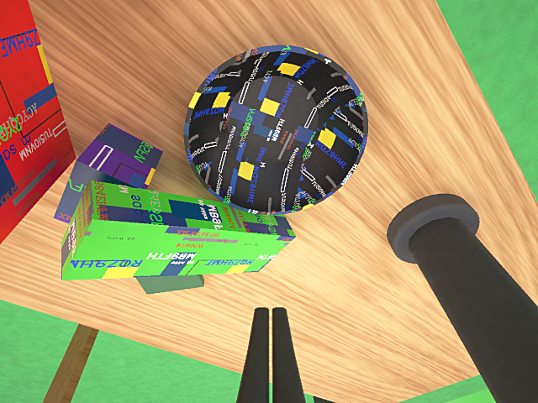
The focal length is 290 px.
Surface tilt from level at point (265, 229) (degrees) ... 89
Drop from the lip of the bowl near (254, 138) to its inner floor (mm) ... 38
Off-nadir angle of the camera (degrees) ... 39
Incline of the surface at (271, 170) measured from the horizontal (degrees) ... 47
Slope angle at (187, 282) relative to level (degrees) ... 0
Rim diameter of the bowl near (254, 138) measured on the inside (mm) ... 120
